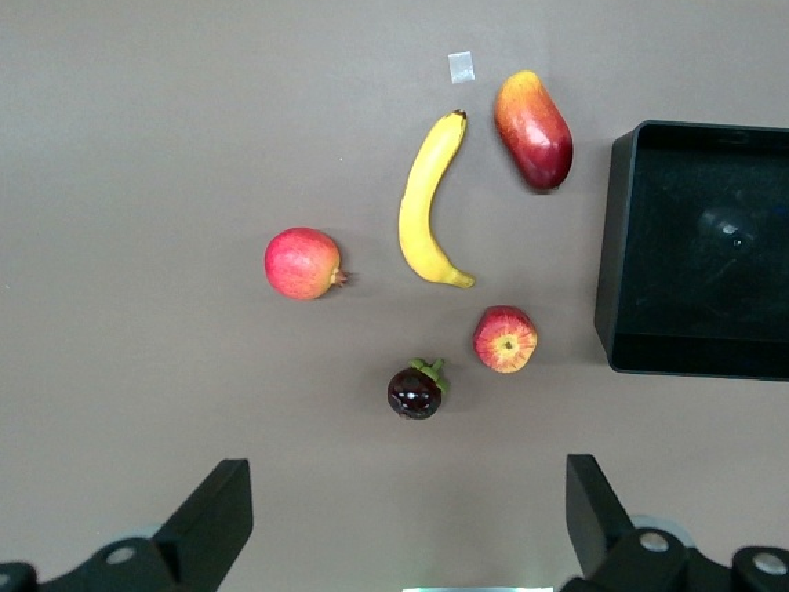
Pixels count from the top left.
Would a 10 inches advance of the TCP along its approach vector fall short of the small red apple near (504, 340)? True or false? true
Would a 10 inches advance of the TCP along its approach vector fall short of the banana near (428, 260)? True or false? true
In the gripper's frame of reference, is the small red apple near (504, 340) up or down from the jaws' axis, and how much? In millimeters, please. down 49
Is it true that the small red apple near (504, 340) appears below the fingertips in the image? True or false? false
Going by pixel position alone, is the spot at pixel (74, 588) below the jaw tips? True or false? true
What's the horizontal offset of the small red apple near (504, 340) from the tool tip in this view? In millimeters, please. right 71
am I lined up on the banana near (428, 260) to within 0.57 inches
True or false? false
